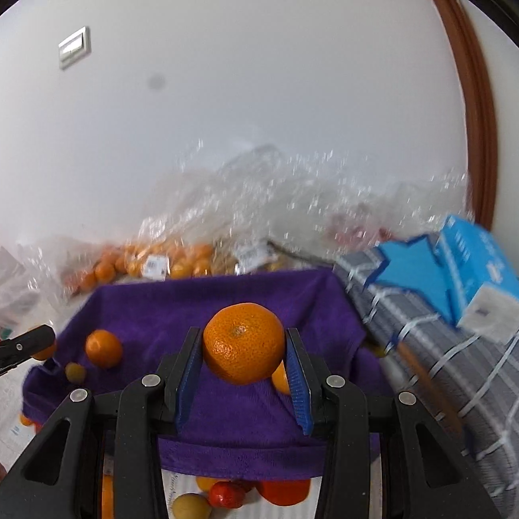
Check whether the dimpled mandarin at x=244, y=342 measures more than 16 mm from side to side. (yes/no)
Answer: yes
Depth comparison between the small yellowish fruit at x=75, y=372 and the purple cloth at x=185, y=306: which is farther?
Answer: the purple cloth
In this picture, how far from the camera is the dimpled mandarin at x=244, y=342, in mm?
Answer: 100 mm
